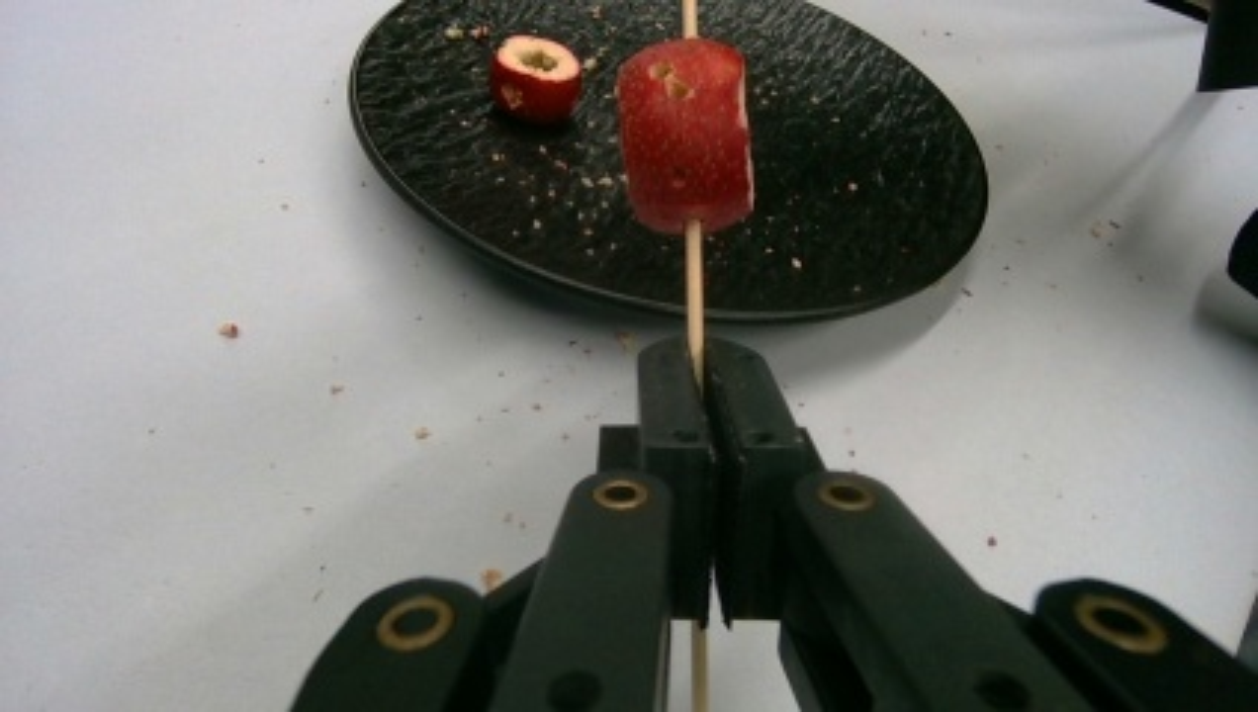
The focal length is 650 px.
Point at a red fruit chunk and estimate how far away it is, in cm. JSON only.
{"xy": [683, 134], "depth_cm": 9.5}
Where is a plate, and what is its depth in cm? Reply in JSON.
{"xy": [847, 164], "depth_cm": 22.3}
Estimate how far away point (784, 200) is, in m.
0.207
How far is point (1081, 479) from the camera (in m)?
0.165
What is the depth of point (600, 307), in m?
0.179
